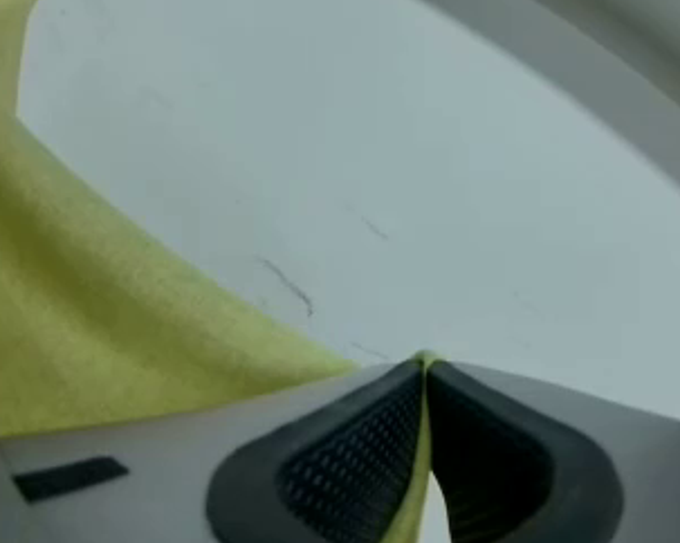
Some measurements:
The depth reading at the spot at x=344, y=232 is 0.324 m.
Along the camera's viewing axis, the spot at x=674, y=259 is 0.242 m out.
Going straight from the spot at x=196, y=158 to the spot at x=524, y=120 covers 0.355 m.
